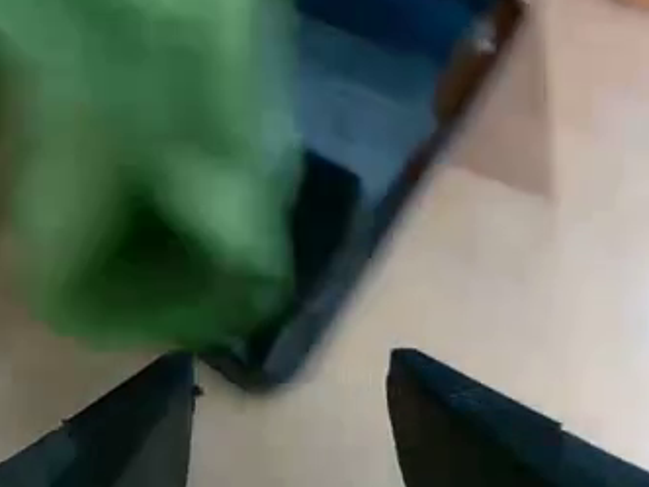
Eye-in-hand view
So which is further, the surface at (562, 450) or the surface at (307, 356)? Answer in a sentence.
The more distant is the surface at (307, 356).

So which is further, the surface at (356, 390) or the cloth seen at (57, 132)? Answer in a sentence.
The more distant is the surface at (356, 390).

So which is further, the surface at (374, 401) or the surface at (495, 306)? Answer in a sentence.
The more distant is the surface at (495, 306).

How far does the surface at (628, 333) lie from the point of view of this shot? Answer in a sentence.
The surface at (628, 333) sits about 17.6 centimetres away.

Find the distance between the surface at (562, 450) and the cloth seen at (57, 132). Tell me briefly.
About 7.1 centimetres.

